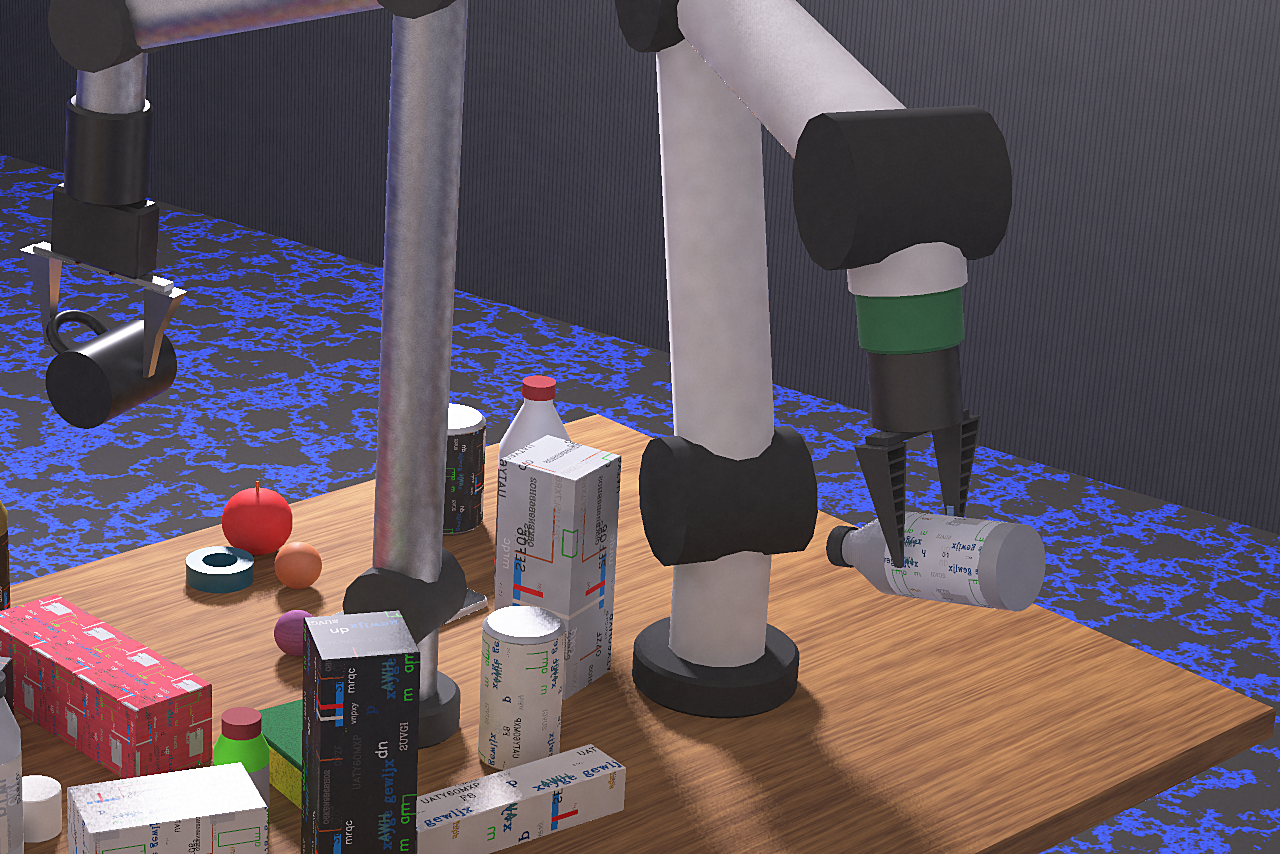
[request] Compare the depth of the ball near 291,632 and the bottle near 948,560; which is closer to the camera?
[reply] The bottle
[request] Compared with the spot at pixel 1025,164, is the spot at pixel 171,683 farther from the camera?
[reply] Nope
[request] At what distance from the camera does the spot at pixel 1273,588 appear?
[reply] Approx. 15.2 ft
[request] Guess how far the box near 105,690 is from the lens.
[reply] Approx. 7.3 ft
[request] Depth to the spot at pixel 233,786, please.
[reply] Approx. 6.8 ft
